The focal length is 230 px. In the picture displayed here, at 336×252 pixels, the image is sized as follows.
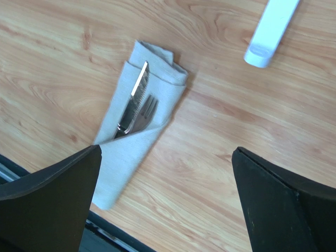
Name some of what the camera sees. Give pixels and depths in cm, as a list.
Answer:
- case (124, 158): 34.3 cm
- knife (133, 99): 32.3 cm

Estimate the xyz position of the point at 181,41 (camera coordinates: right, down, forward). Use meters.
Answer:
(0.019, -0.115, 0.309)

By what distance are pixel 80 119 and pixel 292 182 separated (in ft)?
1.191

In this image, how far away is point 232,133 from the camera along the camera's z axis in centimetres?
30.8

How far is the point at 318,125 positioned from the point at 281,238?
0.237 meters

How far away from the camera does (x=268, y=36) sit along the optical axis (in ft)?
0.838

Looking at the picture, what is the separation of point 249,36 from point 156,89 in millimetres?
135

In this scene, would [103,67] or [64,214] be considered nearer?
[64,214]

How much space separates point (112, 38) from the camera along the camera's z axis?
1.123 ft

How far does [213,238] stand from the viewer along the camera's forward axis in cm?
34.3

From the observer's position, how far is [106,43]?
1.137 ft

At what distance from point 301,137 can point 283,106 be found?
0.045m

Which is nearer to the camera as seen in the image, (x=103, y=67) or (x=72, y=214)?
(x=72, y=214)

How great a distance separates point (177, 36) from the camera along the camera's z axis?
1.017 ft

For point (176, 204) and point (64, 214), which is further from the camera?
point (176, 204)

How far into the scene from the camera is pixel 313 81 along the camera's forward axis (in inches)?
10.50

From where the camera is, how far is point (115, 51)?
34.4 cm

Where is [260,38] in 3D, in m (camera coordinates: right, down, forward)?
(0.106, -0.101, 0.259)
